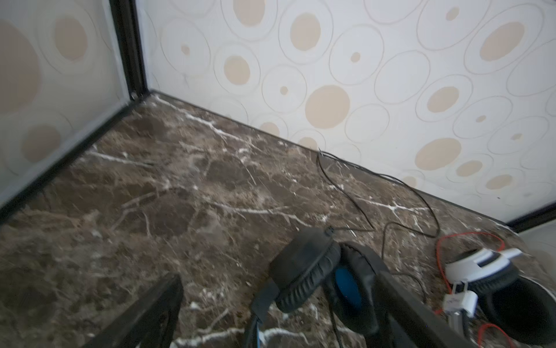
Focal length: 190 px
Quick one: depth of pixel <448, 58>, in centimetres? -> 37.7cm
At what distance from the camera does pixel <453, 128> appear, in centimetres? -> 47.1cm
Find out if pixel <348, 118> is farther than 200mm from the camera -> Yes
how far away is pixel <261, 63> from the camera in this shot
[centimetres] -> 41.5cm
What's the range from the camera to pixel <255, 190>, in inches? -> 14.5in
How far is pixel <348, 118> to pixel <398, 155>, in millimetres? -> 189mm
